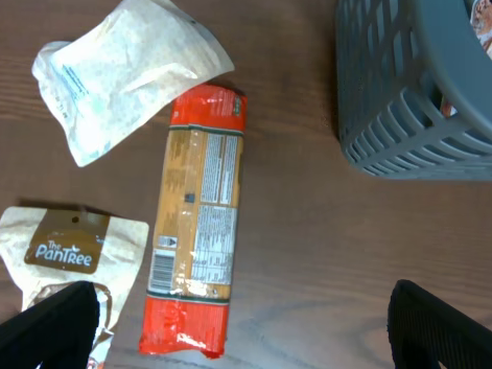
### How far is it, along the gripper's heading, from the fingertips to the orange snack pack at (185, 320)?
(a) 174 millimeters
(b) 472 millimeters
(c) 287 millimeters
a

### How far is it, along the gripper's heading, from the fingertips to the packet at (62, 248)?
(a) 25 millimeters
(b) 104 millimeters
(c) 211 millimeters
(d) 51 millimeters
c

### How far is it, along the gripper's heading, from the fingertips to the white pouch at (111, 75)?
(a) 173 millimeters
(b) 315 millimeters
b

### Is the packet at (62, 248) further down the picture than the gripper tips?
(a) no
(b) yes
a

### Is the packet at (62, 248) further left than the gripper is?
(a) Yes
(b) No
a

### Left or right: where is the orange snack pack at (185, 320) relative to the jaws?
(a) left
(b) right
a

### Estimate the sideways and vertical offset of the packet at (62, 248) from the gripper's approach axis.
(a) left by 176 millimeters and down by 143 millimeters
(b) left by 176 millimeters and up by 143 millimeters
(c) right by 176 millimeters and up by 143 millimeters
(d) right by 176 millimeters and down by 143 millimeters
a

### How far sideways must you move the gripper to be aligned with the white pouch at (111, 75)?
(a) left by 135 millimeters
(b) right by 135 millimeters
a

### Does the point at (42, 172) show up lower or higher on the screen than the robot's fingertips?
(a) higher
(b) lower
a

